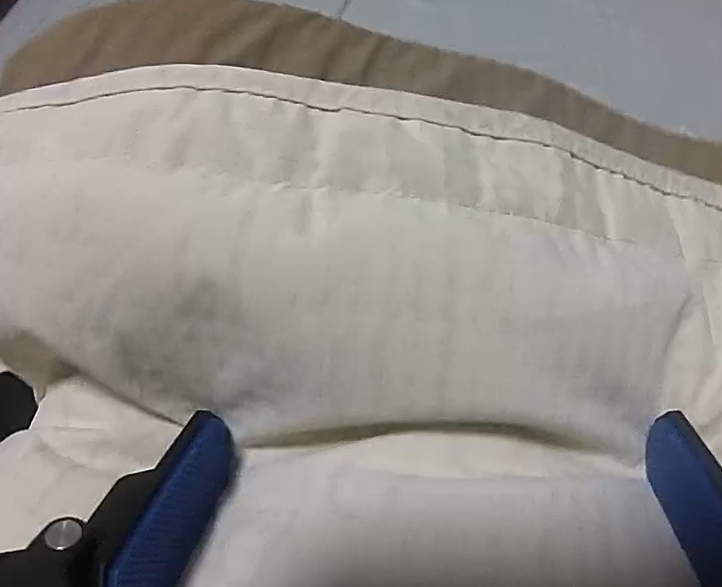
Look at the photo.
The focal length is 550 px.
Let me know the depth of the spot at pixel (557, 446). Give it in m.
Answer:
0.110 m
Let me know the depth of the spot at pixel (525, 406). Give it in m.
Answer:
0.107 m
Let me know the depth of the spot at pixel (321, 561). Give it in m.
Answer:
0.095 m
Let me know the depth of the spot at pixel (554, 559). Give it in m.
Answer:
0.091 m
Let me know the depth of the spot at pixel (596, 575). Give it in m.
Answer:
0.087 m
